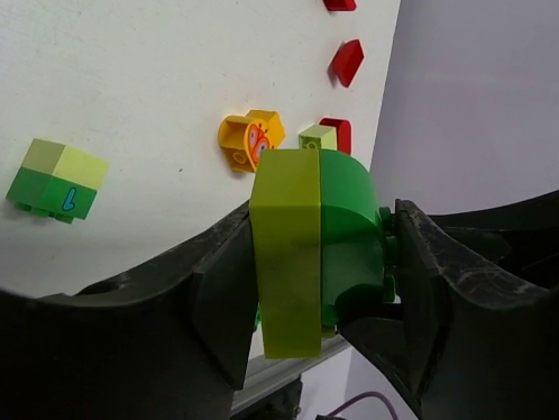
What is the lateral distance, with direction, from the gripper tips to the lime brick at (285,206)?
left by 1.1 cm

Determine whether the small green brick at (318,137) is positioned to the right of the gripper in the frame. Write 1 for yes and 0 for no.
0

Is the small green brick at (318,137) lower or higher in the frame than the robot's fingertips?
higher

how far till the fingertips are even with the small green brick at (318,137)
27.3 cm

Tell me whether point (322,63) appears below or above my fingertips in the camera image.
above

